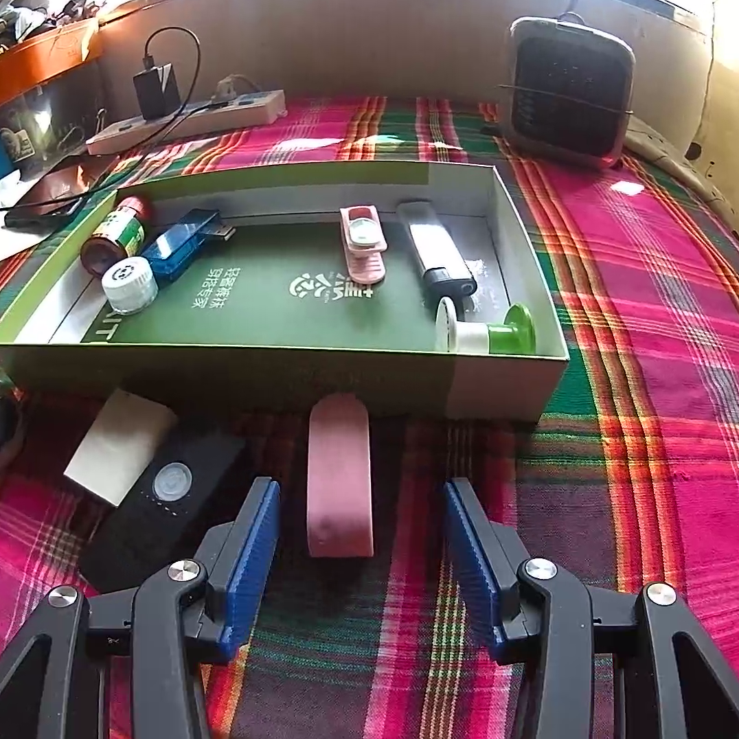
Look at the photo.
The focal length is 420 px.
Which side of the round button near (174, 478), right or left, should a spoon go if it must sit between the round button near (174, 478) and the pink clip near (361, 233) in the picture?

Right.

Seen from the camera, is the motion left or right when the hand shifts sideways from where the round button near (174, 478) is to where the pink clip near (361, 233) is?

Right.

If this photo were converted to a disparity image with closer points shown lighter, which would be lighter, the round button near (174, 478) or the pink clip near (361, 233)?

The round button.

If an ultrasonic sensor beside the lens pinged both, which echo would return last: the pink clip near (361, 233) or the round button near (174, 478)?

The pink clip.

